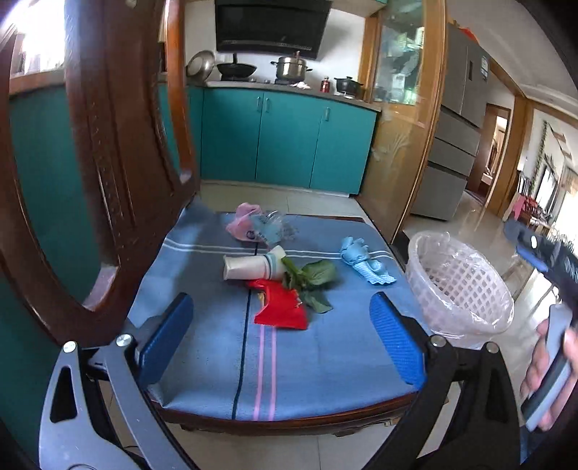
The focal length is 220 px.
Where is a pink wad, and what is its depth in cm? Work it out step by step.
Location: (241, 226)
Edges: (242, 240), (245, 202)
Apparent span = sqrt((245 - 242)^2 + (240 - 202)^2) = 38 px
Actual span: about 6.6 cm
Distance from the camera = focal length * actual span / apparent span = 220 * 6.6 / 38 = 38.2 cm
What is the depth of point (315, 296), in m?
0.298
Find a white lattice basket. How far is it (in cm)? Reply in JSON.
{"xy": [454, 281], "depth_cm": 41.2}
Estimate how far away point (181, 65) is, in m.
0.287
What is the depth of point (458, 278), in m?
0.403
